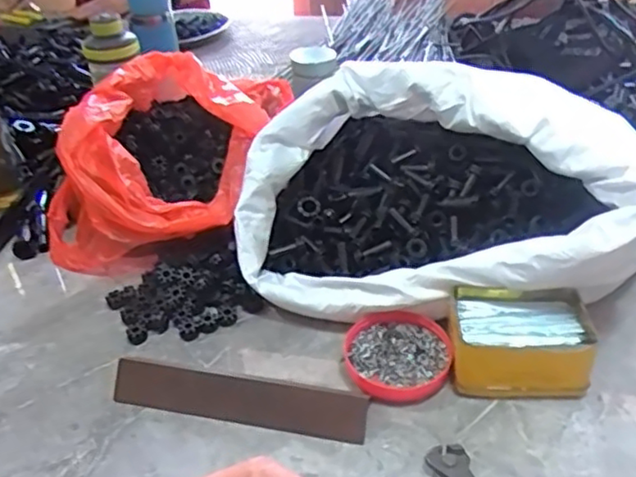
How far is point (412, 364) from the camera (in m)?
0.539
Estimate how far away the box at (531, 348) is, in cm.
54.5
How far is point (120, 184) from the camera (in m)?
0.690
